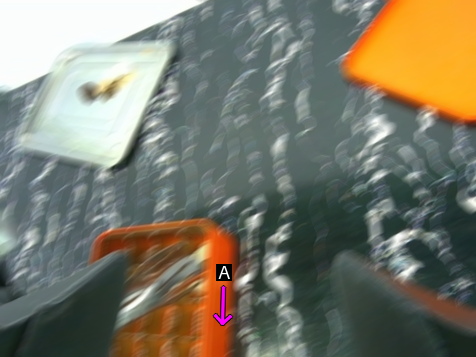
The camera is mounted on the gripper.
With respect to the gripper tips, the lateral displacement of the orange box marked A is 11 millimetres to the left.
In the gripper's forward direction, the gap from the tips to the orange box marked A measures 94 millimetres.
